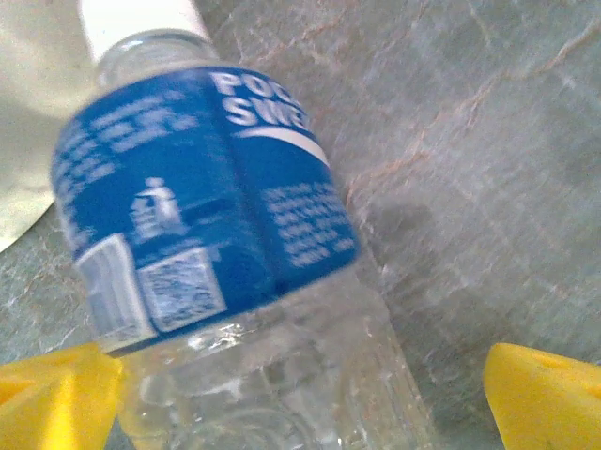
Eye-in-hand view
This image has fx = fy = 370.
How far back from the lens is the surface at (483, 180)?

Approx. 11.1 centimetres

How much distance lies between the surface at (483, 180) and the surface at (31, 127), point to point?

Approx. 14.9 centimetres

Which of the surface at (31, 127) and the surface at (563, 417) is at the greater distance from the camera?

The surface at (31, 127)

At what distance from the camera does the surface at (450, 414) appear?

Approx. 10.9 centimetres

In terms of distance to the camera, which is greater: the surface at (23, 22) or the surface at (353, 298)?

The surface at (23, 22)

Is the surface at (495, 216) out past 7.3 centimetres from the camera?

Yep

